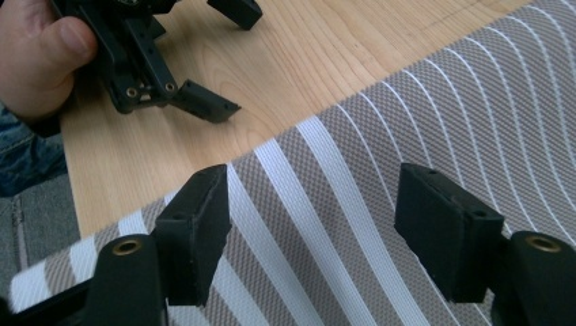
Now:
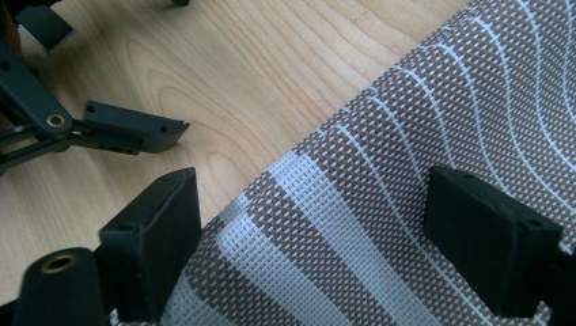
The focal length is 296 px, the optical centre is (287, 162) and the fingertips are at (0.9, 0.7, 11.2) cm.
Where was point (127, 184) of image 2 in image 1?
[189, 140]
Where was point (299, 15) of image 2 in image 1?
[326, 52]
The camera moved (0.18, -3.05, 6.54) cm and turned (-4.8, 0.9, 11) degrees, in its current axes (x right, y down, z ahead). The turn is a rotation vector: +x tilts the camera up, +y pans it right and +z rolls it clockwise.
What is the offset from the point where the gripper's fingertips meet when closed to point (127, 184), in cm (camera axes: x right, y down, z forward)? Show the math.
In image 1: (189, 140)
Lens distortion: small
Without the rotation = (189, 140) rotated by (4.8, -0.9, -11) degrees = (178, 135)
Shift in x = 178 − 127 = 51 px
Pixels from centre = 178 − 287 = -109 px
Depth = (focal length × move right − pixels from centre × move ahead) / shift = (296 × 0.18 − (-109) × 6.54) / 51 = (53.28 − (-712.86)) / 51 = 766.14 / 51 = 15.0 cm
Right of the camera = (x − centre x) × depth / focal length = (127 − 287) × 15.0 / 296 = -8.1 cm
Down from the camera = (y − centre y) × depth / focal length = (184 − 162) × 15.0 / 296 = 1.1 cm
Offset = (right, down, depth) − fingertips = (-8.1, 1.1, 15.0) − (0.9, 0.7, 11.2) = (-9.0, 0.4, 3.8) cm
Between the fingers? no
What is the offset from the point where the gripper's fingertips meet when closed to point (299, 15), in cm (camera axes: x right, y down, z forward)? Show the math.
In image 1: (326, 52)
Lens distortion: small
Without the rotation = (326, 52) rotated by (4.8, -0.9, -11) degrees = (298, 18)
Shift in y = 18 − 15 = 3 px, too small to triangulate
Estimated depth ≈ 16.8 cm
Right of the camera = (x − centre x) × depth / focal length = (299 − 287) × 16.8 / 296 = 0.7 cm
Down from the camera = (y − centre y) × depth / focal length = (15 − 162) × 16.8 / 296 = -8.3 cm
Offset = (right, down, depth) − fingertips = (0.7, -8.3, 16.8) − (0.9, 0.7, 11.2) = (-0.2, -9.0, 5.6) cm
Between the fingers? no
